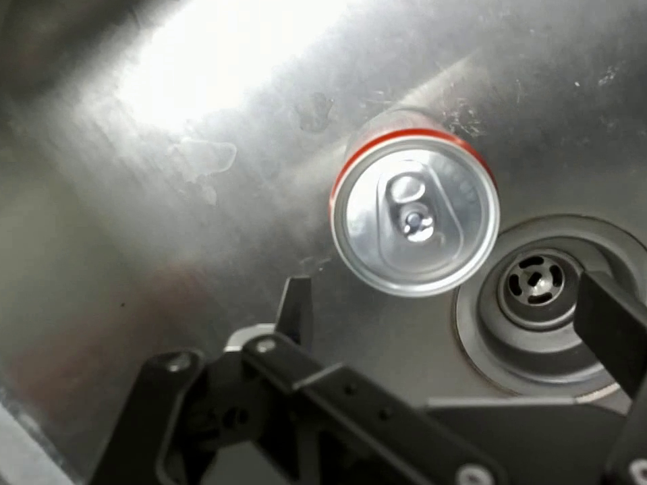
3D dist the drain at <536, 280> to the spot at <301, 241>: 5 inches
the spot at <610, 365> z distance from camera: 5 inches
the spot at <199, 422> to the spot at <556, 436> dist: 3 inches
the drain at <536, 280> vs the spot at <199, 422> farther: the drain at <536, 280>
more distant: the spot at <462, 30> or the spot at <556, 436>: the spot at <462, 30>
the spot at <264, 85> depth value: 10 inches
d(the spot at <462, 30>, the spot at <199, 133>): 5 inches
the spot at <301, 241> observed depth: 10 inches
